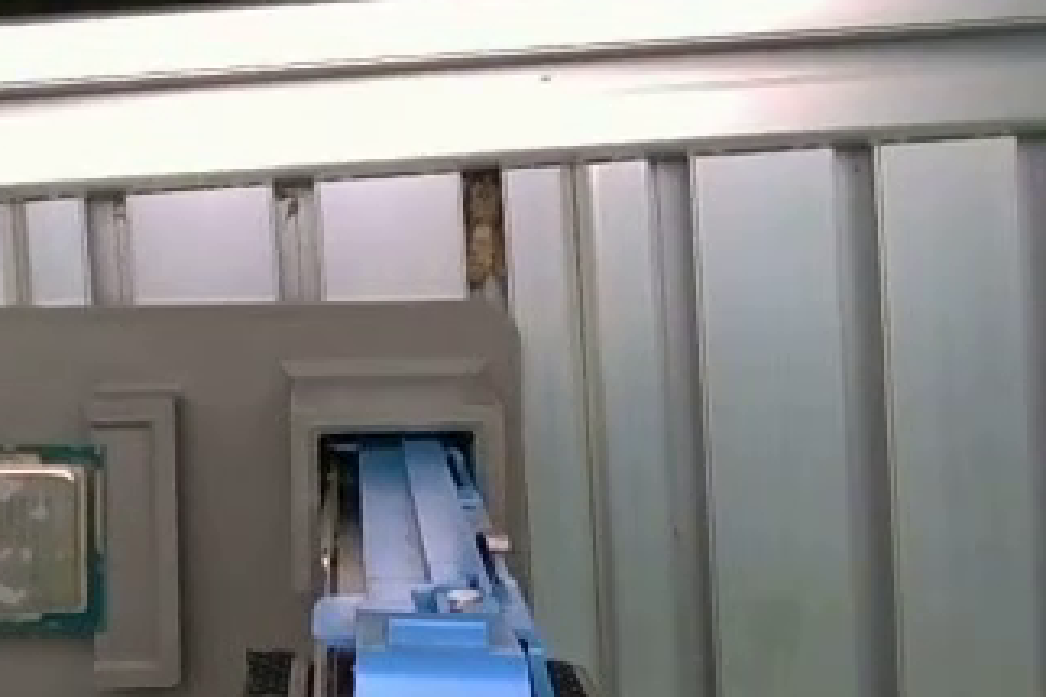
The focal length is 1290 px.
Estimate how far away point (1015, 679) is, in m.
0.278
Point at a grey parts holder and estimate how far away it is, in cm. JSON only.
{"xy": [195, 361], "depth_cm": 26.5}
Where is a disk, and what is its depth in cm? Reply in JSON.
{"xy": [416, 520], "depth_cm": 18.6}
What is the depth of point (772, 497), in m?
0.276
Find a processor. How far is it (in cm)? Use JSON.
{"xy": [4, 539], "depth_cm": 25.3}
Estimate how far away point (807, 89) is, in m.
0.273
